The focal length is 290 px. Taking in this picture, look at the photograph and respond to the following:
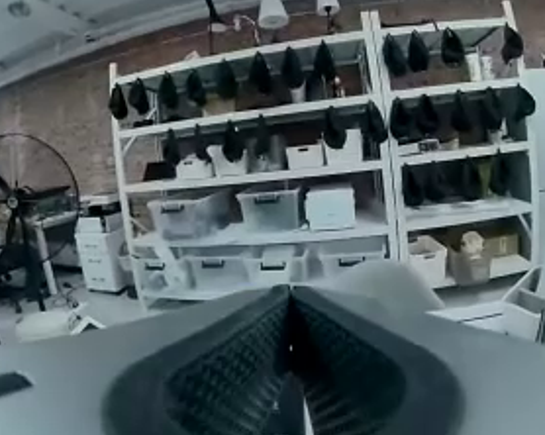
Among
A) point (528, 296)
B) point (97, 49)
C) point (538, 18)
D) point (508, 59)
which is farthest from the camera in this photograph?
point (97, 49)

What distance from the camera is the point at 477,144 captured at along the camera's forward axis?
1949 mm

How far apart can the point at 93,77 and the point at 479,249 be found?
174.65 inches

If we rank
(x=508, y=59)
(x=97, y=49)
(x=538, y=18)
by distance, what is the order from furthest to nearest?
(x=97, y=49)
(x=538, y=18)
(x=508, y=59)

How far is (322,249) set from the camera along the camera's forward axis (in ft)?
7.146

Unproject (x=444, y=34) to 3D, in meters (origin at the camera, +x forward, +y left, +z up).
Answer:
(1.599, -1.204, 1.223)

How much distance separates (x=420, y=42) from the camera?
5.304ft

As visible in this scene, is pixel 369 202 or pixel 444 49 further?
pixel 369 202

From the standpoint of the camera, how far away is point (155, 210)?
2.309 m

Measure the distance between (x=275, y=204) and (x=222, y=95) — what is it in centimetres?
91.7

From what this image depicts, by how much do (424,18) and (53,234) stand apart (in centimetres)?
486.7

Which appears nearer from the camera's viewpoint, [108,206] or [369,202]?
[369,202]

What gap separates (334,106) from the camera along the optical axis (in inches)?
74.24

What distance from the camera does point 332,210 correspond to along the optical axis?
209.0cm

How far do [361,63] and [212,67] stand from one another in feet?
4.435

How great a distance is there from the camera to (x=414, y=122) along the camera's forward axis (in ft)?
5.879

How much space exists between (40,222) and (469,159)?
399.9 cm

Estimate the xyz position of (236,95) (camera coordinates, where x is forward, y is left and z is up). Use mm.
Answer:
(2118, 288, 924)

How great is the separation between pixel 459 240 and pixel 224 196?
2.050 metres

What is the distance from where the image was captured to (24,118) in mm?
3519

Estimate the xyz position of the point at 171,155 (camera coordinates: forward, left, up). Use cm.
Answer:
(222.8, 79.4, 46.1)

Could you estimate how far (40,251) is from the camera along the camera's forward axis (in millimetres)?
2827

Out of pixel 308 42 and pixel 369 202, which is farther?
pixel 369 202
